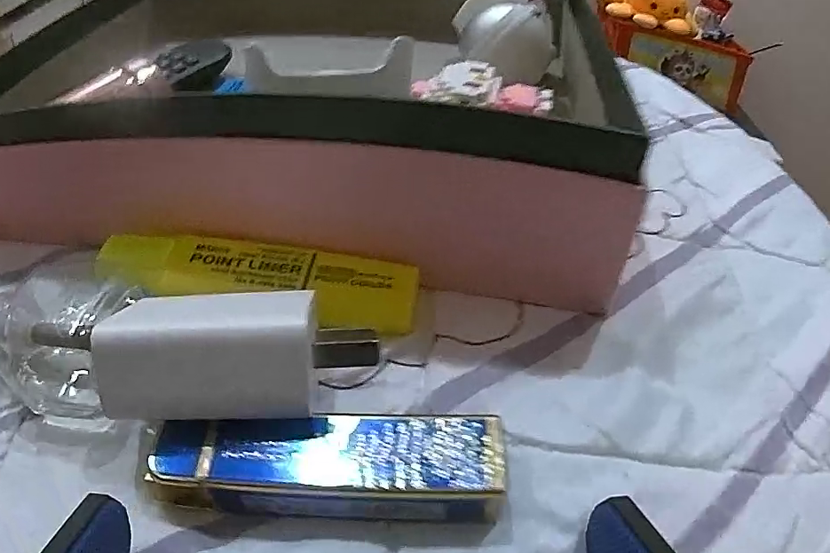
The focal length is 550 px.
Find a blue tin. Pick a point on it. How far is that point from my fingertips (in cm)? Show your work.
Where the fingertips would meet: pixel (359, 496), depth: about 12.9 cm
Blue tin: pixel (326, 460), depth: about 11.0 cm
Forward = object depth - fingertip depth = 11.0 - 12.9 = -1.9 cm
Right of the fingertips: about -0.7 cm
Down from the fingertips: about -1.3 cm
Total distance = sqrt(forward^2 + right^2 + down^2) = sqrt((-1.9)^2 + (-0.7)^2 + (-1.3)^2) = 2.4 cm
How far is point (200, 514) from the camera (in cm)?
11.5
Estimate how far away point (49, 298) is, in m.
0.146
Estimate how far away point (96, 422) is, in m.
0.132
